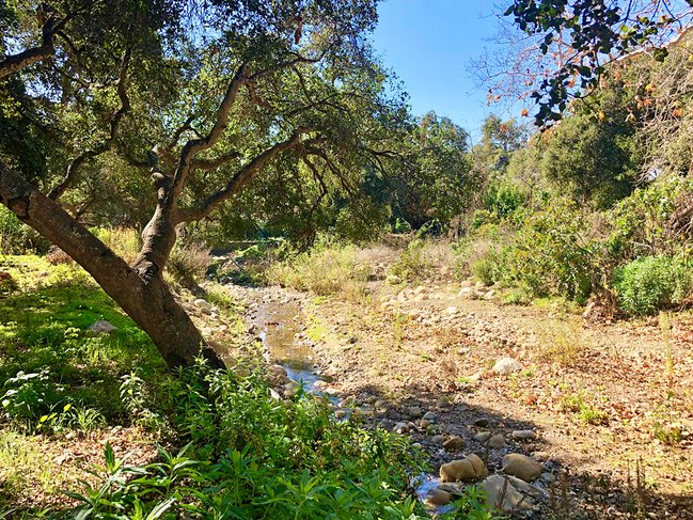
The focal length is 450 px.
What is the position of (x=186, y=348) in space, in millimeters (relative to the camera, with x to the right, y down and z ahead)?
(-1572, 869, 4342)

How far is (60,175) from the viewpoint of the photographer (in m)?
9.12

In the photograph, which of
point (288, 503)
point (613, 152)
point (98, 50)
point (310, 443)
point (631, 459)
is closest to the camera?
point (288, 503)

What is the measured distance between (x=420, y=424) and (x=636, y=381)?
302 cm

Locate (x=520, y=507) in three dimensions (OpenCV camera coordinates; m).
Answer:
(1.39, 1.98, 3.57)

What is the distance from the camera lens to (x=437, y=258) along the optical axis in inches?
576

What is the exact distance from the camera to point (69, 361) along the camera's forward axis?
493 cm

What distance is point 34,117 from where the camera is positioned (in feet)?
23.9

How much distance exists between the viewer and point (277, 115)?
22.7 ft

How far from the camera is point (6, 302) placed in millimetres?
7137

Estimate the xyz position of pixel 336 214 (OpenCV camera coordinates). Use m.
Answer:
(-0.18, -0.84, 8.11)

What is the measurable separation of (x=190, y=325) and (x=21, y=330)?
9.06 ft

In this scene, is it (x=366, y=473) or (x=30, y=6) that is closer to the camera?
(x=366, y=473)

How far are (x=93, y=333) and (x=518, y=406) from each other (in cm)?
580

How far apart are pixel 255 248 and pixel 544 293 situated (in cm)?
1453

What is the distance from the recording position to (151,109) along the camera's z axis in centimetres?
718

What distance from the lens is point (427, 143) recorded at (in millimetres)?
6861

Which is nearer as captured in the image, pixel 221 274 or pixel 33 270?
pixel 33 270

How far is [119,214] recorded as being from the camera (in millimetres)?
18033

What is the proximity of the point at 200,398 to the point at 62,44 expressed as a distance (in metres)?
5.39

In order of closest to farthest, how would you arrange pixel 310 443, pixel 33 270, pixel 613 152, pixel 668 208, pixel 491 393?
pixel 310 443 → pixel 491 393 → pixel 668 208 → pixel 33 270 → pixel 613 152

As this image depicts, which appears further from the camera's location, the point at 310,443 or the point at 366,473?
the point at 310,443

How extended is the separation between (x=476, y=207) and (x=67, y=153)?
12.7m
